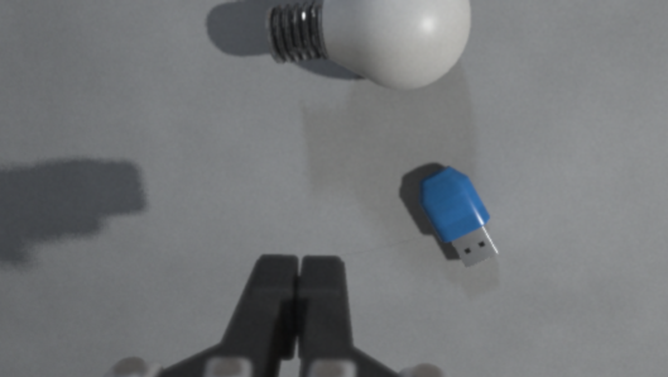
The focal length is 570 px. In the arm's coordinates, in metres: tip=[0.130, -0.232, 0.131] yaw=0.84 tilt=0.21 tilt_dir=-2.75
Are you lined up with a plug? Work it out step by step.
Plug: at (457, 214)
Spot straight below the gripper: (362, 185)
Offset right in the image ≈ 0.033 m
Offset up in the image ≈ -0.004 m
Image right, in the arm's axes = (cos(yaw), sin(yaw)) = (cos(0.84), sin(0.84)) = (0.667, 0.745)
Image up, in the arm's axes = (-sin(yaw), cos(yaw)) = (-0.745, 0.667)
Move = offset right × image right + offset up × image up = 0.033 × (0.667, 0.745) + (-0.004) × (-0.745, 0.667) = (0.025, 0.022) m
Goal = tip + move = (0.130, -0.232) + (0.025, 0.022) = (0.155, -0.210) m
Distance to move = √(0.025² + 0.022²) = 0.033 m
Lined up (within 0.02 m)? 0.033 ≥ 0.02, so no
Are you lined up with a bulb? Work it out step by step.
Bulb: at (373, 37)
Spot straight below the gripper: (362, 185)
Offset right in the image ≈ 0.007 m
Offset up in the image ≈ 0.052 m
Image right, in the arm's axes = (cos(yaw), sin(yaw)) = (cos(0.84), sin(0.84)) = (0.667, 0.745)
Image up, in the arm's axes = (-sin(yaw), cos(yaw)) = (-0.745, 0.667)
Move = offset right × image right + offset up × image up = 0.007 × (0.667, 0.745) + 0.052 × (-0.745, 0.667) = (-0.034, 0.040) m
Goal = tip + move = (0.130, -0.232) + (-0.034, 0.040) = (0.096, -0.192) m
Distance to move = √((-0.034)² + 0.040²) = 0.052 m
Lined up (within 0.02 m)? 0.052 ≥ 0.02, so no
